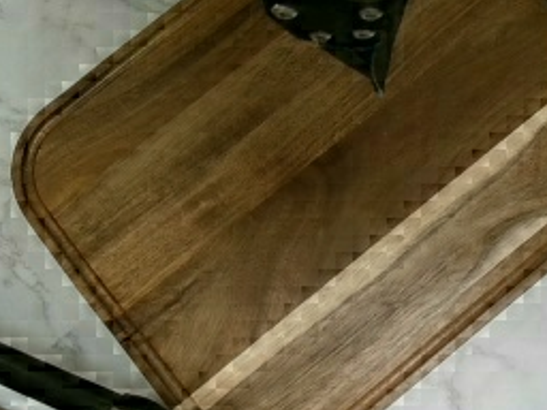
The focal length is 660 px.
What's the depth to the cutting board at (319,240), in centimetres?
45.4

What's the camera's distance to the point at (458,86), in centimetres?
45.7

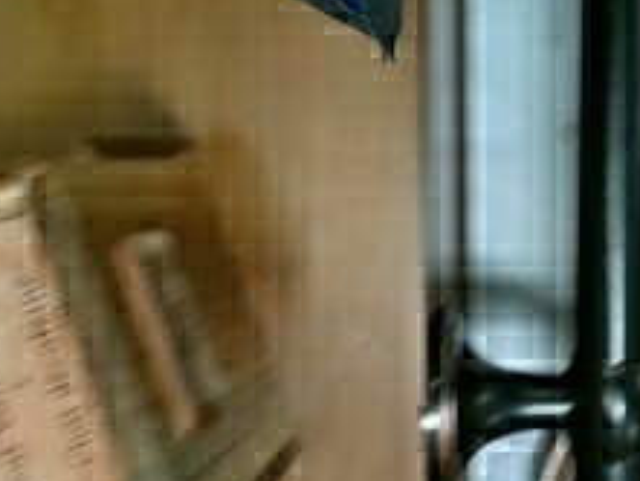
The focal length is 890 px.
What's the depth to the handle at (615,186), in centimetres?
23.3

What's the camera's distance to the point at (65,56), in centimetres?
22.1

